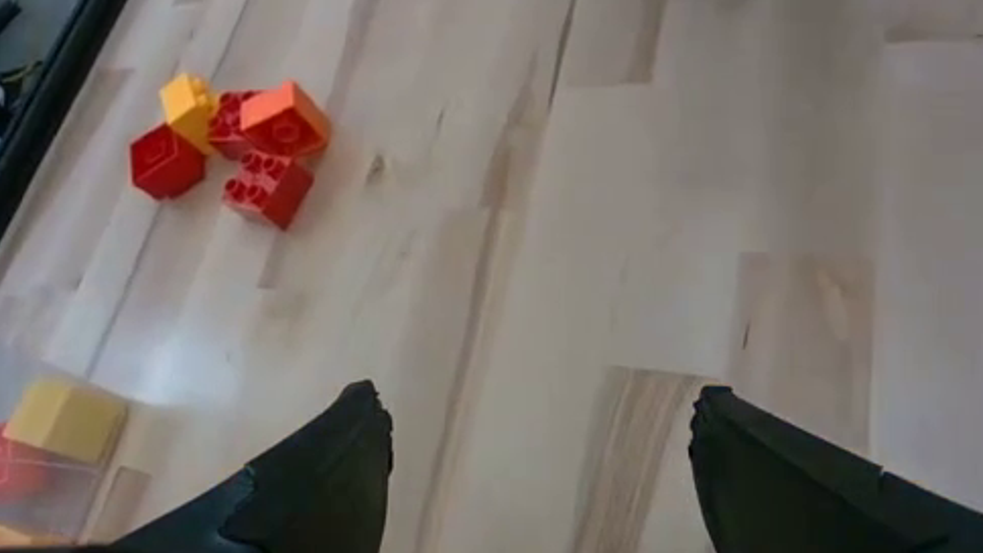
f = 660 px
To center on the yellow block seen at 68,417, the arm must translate left.
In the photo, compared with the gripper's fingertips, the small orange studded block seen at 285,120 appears higher.
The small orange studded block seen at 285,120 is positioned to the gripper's left.
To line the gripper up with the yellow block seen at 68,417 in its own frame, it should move 201 mm to the left and 97 mm down.
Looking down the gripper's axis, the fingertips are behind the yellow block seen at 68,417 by 165 mm.
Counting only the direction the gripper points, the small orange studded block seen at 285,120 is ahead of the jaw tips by 243 mm.
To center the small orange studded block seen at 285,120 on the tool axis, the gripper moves 110 mm to the left and 27 mm up.
